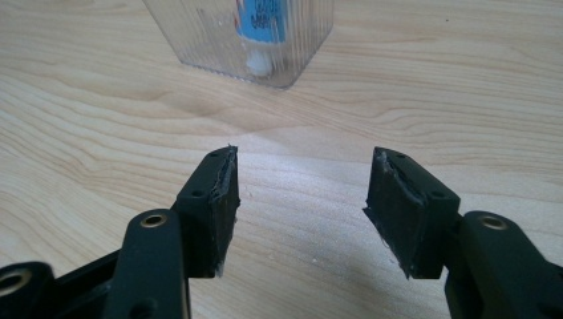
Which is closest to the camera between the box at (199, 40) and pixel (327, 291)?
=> pixel (327, 291)
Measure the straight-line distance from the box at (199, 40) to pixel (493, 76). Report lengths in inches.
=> 7.2 in
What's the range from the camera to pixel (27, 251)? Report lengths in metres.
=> It's about 0.156 m away.
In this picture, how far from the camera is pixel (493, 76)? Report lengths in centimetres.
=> Roughly 17.0 cm.
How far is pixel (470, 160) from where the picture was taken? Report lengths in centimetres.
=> The camera is 14.3 cm from pixel (470, 160).
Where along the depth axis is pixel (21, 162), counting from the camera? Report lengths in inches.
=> 7.7 in.
